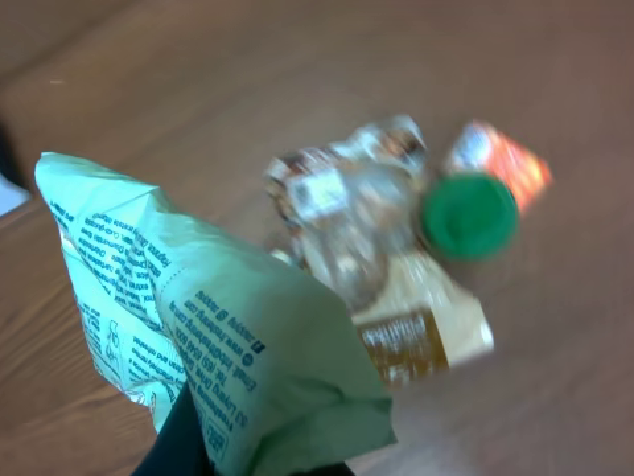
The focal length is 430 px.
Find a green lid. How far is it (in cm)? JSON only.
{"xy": [468, 218], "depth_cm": 31.7}
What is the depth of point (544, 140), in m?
0.388
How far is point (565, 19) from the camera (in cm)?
39.3
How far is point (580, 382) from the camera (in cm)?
36.3
